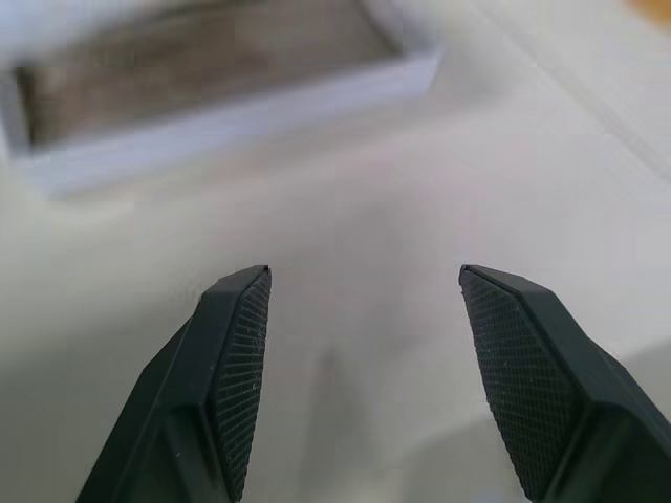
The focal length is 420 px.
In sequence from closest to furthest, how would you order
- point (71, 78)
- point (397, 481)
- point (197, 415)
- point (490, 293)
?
point (197, 415), point (490, 293), point (397, 481), point (71, 78)

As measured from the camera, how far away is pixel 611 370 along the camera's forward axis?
6.1cm

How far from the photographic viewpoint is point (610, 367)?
2.42 inches

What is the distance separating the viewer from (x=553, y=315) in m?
0.071

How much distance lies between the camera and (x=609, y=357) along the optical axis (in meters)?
0.064

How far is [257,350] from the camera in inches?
3.32

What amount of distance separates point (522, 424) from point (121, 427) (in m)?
0.066

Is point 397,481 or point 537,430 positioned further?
point 397,481

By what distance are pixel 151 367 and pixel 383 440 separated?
8.8 centimetres

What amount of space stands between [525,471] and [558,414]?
0.054 ft

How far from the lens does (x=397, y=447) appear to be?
0.418 feet

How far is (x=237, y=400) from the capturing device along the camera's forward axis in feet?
0.227

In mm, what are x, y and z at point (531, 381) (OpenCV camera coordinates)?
(34, 22, 69)

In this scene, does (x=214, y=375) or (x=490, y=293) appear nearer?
(x=214, y=375)

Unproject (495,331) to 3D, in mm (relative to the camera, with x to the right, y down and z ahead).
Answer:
(34, 16, 84)

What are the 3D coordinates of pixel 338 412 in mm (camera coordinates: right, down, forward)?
(3, 50, 129)

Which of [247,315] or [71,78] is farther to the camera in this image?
[71,78]

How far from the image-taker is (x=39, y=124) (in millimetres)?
185

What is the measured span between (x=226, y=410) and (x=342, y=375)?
0.073 m

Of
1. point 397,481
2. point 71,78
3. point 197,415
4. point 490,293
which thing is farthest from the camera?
point 71,78

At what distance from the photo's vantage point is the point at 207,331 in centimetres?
6.9

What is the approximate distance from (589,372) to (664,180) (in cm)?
22.3

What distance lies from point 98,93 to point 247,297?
0.174 meters
